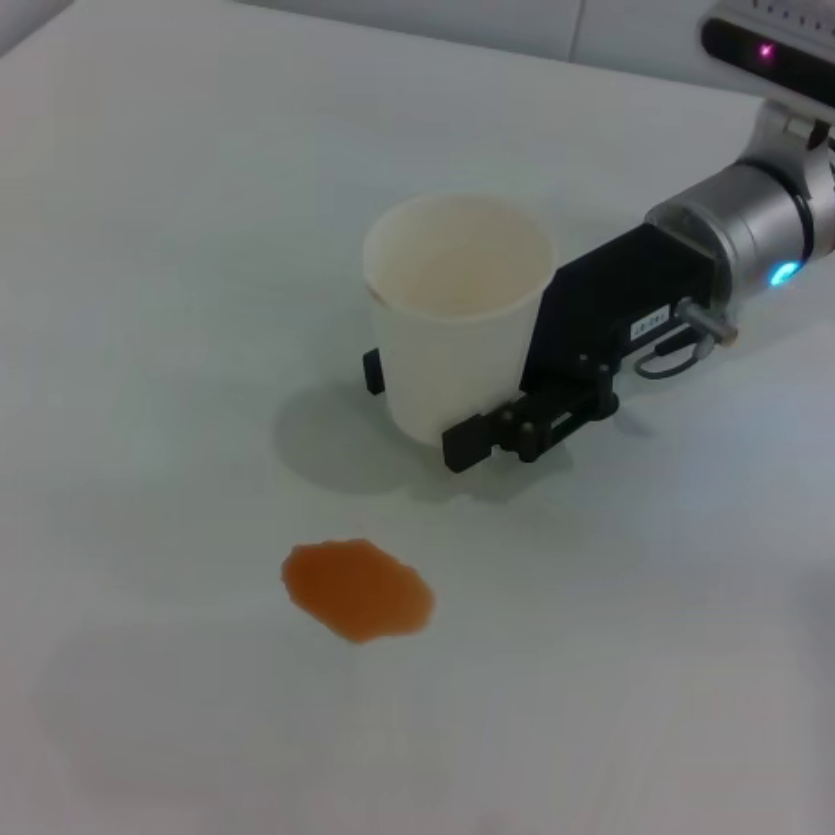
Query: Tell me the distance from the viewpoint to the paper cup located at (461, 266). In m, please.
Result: ~0.425 metres
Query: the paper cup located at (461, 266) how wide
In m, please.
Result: ~0.063 metres
